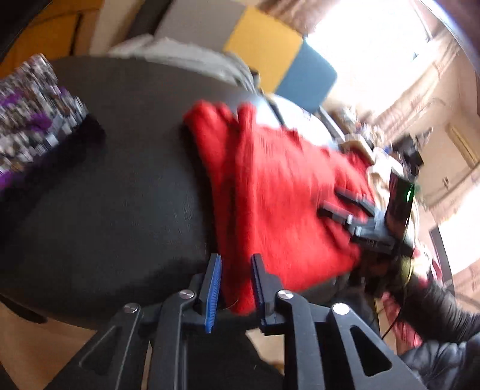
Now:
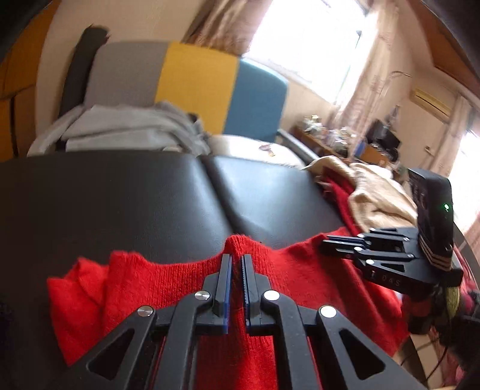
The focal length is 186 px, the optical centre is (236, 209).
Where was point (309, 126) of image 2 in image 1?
[346, 115]
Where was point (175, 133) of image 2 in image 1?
[239, 78]
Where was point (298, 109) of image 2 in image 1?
[341, 97]
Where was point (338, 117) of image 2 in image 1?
[374, 117]
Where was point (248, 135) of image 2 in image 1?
[293, 103]
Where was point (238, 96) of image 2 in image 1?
[294, 68]
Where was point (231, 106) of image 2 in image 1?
[286, 74]
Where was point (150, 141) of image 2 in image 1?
[220, 76]
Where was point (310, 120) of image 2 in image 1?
[349, 110]
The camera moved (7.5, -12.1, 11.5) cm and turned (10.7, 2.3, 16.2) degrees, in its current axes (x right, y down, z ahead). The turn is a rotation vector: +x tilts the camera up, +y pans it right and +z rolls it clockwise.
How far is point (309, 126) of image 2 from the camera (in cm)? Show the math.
Same point in image 1: (346, 115)
Lens distortion: too large to triangulate
Depth ≈ 132.7 cm
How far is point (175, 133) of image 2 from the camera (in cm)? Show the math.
Same point in image 1: (239, 78)
Lens distortion: too large to triangulate
Depth ≈ 64.1 cm
